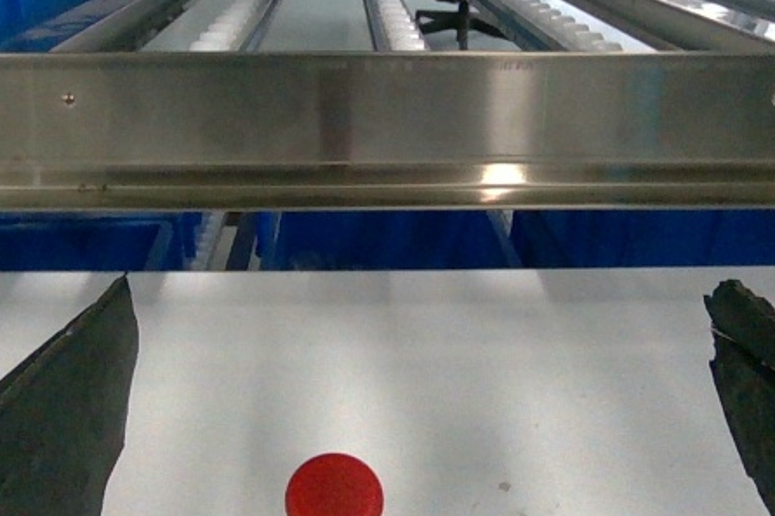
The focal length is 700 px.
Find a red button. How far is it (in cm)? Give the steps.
Location: (336, 499)
Endpoints: (285, 510), (383, 510)
Size in pixels = 383 - 285 = 98 px
True size ~ 3.7 cm
Depth = focal length * true size / size in pixels = 700 * 3.7 / 98 = 26.4 cm
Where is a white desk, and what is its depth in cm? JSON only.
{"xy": [480, 362], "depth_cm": 42.3}
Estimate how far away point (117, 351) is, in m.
0.094
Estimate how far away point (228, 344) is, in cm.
43.4
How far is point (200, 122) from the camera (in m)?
0.390
